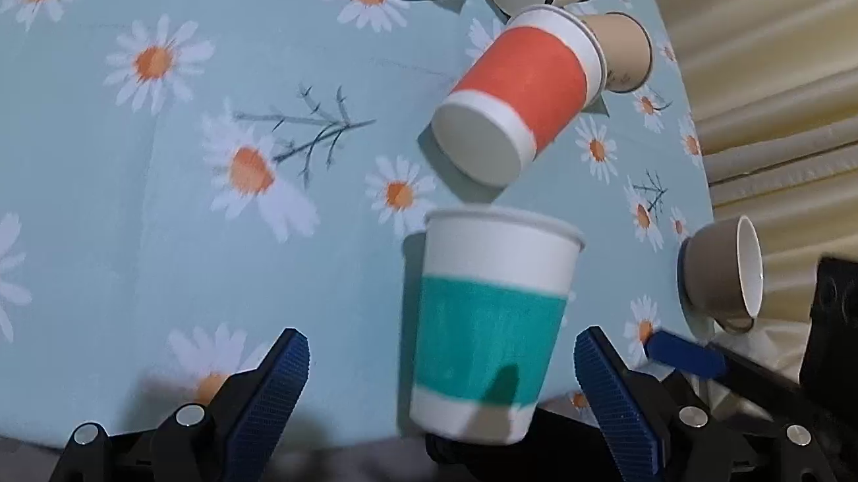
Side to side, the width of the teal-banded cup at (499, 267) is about 2.3 in.
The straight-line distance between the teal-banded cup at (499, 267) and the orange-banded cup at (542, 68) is 4.2 in.
